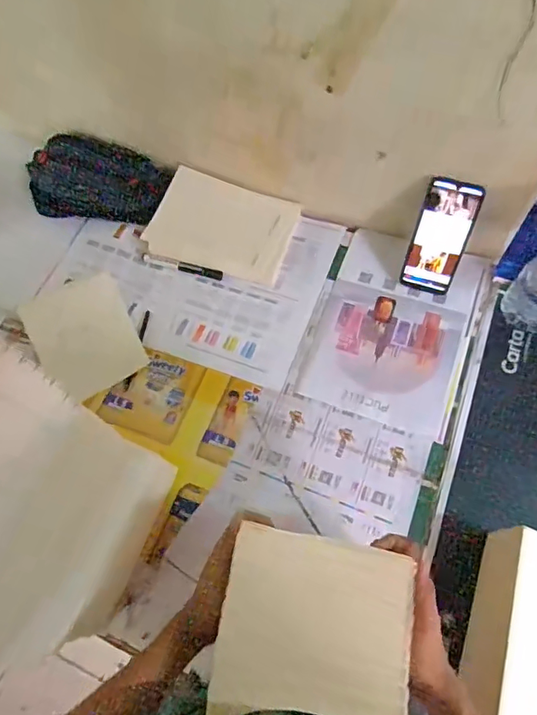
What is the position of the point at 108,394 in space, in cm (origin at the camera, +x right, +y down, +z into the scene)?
(-24.7, 5.8, 77.2)

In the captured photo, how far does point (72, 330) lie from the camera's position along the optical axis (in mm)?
834

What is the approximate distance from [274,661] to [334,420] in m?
0.372

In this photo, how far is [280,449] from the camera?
0.729 meters

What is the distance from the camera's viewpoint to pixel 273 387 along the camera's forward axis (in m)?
0.777

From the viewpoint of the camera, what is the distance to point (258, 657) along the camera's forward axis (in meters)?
0.424

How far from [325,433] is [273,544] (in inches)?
11.75

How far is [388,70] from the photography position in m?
0.643

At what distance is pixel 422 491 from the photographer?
2.278ft

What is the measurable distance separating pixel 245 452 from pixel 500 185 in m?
0.529

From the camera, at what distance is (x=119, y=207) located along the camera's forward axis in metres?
1.004

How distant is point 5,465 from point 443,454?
0.566 m

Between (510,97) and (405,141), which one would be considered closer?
(510,97)

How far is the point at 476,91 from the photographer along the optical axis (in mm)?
614

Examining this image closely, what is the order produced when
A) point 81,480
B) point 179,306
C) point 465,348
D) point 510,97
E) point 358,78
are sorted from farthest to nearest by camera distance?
point 179,306 → point 465,348 → point 358,78 → point 510,97 → point 81,480

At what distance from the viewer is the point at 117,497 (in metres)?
0.524

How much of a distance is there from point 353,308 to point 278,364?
6.21 inches

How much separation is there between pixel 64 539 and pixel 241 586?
17.4cm

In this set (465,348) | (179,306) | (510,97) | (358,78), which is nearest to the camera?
(510,97)

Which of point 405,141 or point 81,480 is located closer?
point 81,480

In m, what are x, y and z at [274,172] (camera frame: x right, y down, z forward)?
(0.010, -0.322, 0.870)

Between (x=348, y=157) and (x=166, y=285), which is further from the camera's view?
(x=166, y=285)

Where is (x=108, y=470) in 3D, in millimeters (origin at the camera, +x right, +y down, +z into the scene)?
(-156, 111, 487)
